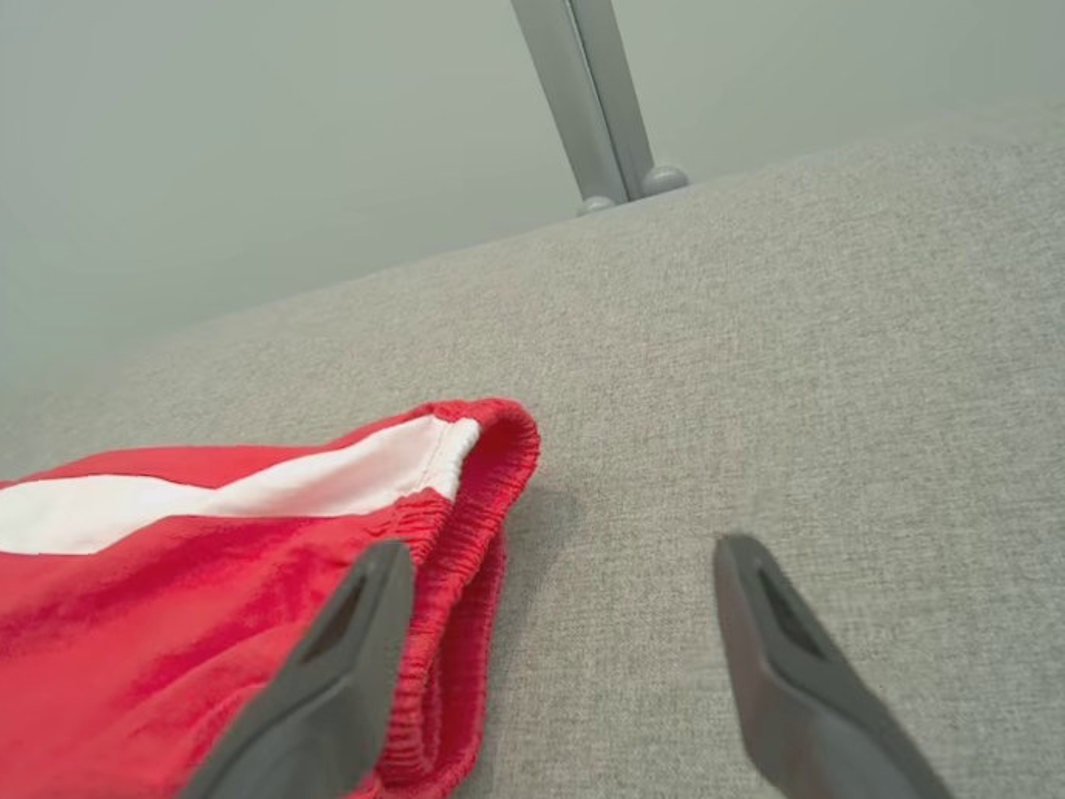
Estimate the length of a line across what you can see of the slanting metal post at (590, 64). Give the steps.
Physical size ≈ 6.7 cm
Edges: (542, 83), (624, 52)
Apparent size = √((624 - 542)² + (83 - 52)²) = 88 px
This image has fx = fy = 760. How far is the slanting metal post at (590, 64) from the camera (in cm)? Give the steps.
Distance from the camera = focal length · physical size / apparent size = 760 · 6.7 / 88 = 57.9 cm
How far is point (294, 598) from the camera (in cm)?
20.7
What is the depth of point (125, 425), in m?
0.374
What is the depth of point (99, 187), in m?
0.727
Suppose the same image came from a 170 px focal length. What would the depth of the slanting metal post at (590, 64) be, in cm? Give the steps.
Distance from the camera = focal length · physical size / apparent size = 170 · 6.7 / 88 = 12.9 cm
